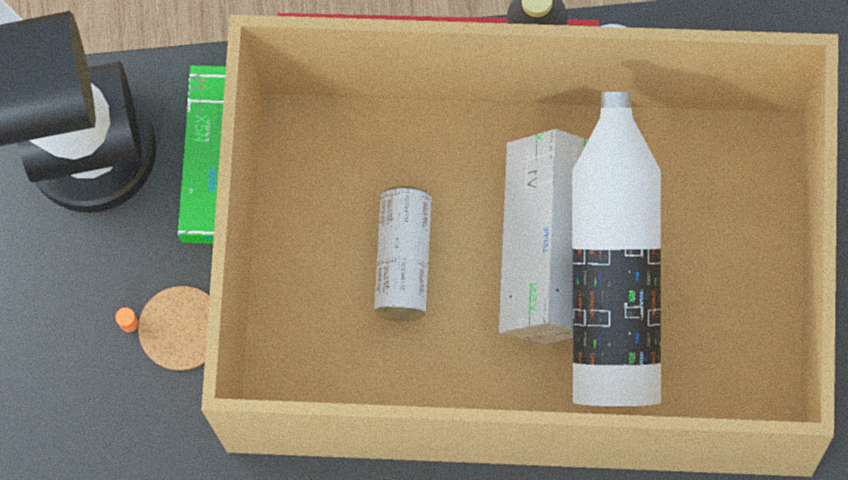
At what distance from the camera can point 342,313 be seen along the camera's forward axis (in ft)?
9.322

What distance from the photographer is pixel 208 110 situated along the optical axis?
9.426 ft

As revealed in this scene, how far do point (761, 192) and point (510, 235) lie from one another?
0.275m

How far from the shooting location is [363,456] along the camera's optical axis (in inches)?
110.05

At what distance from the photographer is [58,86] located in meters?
2.353

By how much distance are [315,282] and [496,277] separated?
0.190m

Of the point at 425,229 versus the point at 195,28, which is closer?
the point at 425,229

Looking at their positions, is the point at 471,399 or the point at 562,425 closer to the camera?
the point at 562,425

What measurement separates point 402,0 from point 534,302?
1.052 m

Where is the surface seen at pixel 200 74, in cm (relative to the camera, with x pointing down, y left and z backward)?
(-17.5, 23.7, -288.4)

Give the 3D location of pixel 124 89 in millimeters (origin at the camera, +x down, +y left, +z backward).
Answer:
(-154, 306, -2781)

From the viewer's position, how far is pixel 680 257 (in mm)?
2842

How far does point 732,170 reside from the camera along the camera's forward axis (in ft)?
9.396

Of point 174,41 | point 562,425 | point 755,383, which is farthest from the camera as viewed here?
point 174,41

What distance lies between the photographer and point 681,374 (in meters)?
2.810

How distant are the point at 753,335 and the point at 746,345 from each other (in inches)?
0.51

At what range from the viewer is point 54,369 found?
2.842 m
